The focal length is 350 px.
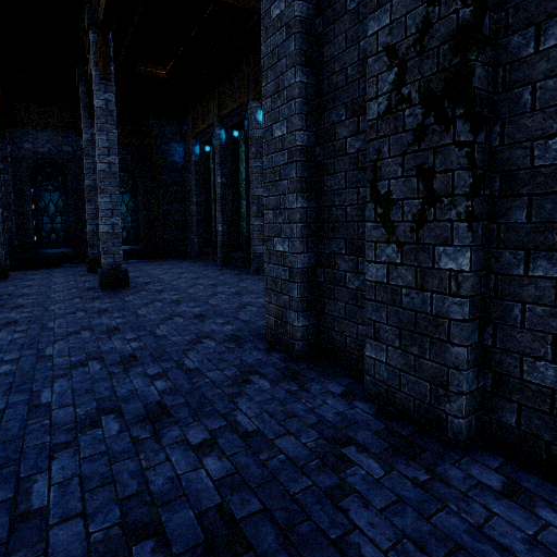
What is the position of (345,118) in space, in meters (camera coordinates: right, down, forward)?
(0.74, -1.79, 3.76)

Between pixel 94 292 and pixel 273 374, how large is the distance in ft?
22.6

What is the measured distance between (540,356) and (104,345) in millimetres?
5028

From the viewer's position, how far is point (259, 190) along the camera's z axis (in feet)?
37.7

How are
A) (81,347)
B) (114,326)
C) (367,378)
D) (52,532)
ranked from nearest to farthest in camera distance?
(52,532), (367,378), (81,347), (114,326)

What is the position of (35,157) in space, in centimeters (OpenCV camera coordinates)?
(-1020, -510, 1395)

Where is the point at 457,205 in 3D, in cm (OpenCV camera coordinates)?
(131, -54, 255)

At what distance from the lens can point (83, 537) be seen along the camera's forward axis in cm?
203

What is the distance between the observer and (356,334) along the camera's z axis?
4.00 meters

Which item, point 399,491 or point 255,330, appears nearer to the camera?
point 399,491

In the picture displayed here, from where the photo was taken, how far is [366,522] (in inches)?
84.1

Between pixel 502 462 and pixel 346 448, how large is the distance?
3.55 ft

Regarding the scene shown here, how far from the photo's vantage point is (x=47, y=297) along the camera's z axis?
8377 mm

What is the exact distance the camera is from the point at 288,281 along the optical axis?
14.8ft

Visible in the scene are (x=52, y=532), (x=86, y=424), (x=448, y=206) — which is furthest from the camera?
(x=86, y=424)

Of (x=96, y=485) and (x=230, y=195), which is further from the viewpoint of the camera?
(x=230, y=195)

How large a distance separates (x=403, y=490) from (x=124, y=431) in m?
2.19

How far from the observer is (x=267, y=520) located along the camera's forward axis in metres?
2.14

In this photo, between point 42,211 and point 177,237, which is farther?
point 177,237

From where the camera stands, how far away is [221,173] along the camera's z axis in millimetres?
13804

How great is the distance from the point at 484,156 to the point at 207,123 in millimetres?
13956

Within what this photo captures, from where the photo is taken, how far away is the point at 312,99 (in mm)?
4110

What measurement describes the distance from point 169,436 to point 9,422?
4.93 feet
